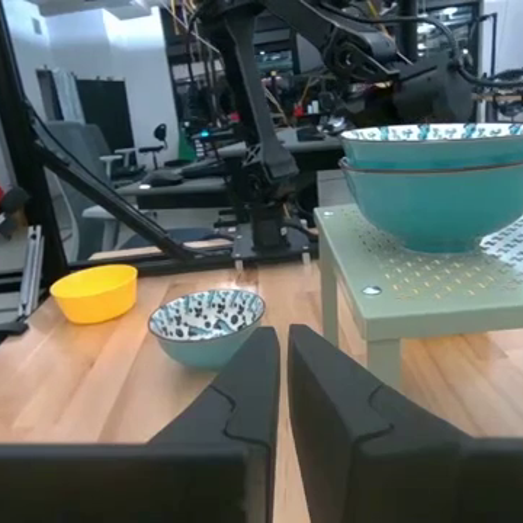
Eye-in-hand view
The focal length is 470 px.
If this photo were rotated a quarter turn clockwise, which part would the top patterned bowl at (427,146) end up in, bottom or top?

Bottom

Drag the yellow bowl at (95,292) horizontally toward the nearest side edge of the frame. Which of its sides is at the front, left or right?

Left

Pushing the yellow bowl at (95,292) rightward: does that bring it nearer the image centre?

Yes

